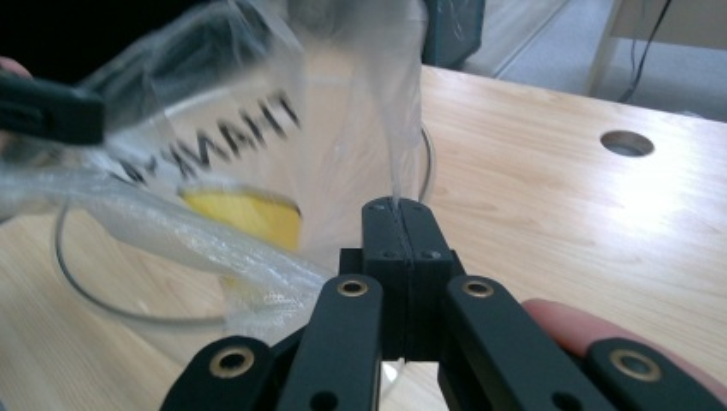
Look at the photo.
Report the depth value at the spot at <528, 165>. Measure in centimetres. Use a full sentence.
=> In camera coordinates, the spot at <528, 165> has a depth of 38.7 cm.
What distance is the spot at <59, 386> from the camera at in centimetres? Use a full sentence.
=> Measured from the camera, the spot at <59, 386> is 26.6 cm away.
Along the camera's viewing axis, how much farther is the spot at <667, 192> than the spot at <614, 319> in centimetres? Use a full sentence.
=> The spot at <667, 192> is more remote from the camera than the spot at <614, 319> by 8.0 cm.
